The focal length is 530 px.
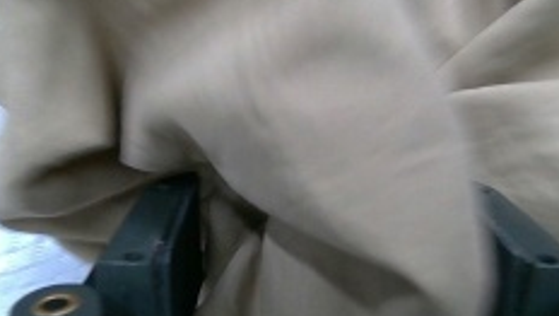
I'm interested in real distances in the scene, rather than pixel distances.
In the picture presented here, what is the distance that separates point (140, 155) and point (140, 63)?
0.017 metres

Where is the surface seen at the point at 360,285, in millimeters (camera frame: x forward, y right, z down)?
(84, 13, 21)

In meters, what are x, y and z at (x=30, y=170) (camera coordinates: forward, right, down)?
(0.094, -0.045, 0.002)

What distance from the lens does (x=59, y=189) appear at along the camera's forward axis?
0.102 meters

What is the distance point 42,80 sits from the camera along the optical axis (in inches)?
3.64

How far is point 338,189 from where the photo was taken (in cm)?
7.9

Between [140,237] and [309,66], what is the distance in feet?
0.121

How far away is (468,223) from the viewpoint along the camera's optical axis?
0.263 ft

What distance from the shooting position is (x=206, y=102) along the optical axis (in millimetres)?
84

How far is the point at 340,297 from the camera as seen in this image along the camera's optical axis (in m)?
0.085

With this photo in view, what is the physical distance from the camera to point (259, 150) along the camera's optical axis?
0.081 m

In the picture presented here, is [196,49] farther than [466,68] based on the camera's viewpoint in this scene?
No

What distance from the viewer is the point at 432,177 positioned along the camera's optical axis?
81mm

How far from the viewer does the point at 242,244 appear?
10.1cm

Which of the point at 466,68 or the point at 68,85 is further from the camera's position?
the point at 466,68

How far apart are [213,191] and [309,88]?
0.035 meters

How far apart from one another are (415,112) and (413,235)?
1.9cm

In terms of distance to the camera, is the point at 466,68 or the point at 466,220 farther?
the point at 466,68

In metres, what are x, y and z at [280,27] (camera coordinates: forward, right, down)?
(0.083, 0.000, -0.020)

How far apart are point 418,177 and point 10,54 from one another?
7.3cm
